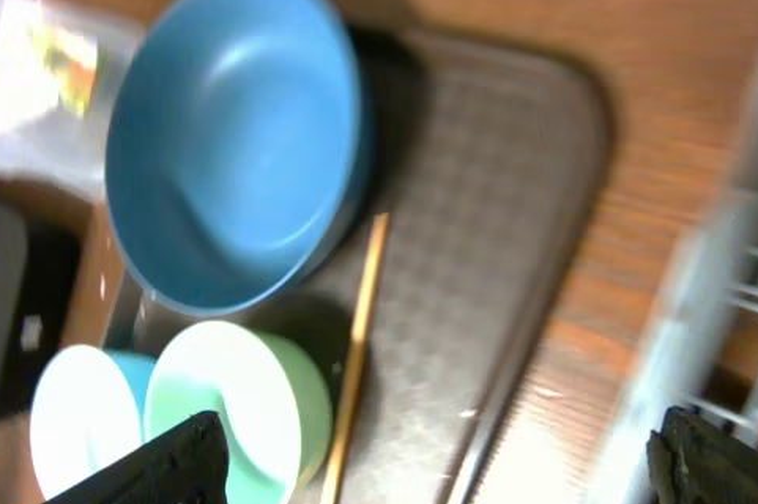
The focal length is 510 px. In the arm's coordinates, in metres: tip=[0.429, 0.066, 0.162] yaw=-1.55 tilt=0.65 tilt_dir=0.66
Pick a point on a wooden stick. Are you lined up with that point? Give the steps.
Wooden stick: pixel (379, 232)
Going straight down, the gripper lands at: (577, 362)
Error right in the image ≈ -0.112 m
Error up in the image ≈ 0.069 m
Image right, in the arm's axes = (cos(yaw), sin(yaw)) = (cos(-1.55), sin(-1.55)) = (0.021, -1.000)
Image up, in the arm's axes = (-sin(yaw), cos(yaw)) = (1.000, 0.021)
Move = error right × image right + error up × image up = -0.112 × (0.021, -1.000) + 0.069 × (1.000, 0.021) = (0.067, 0.113) m
Target = tip + move = (0.429, 0.066) + (0.067, 0.113) = (0.496, 0.179) m
Length of the move = √(0.067² + 0.113²) = 0.131 m
Lined up (within 0.02 m)? 0.131 ≥ 0.02, so no
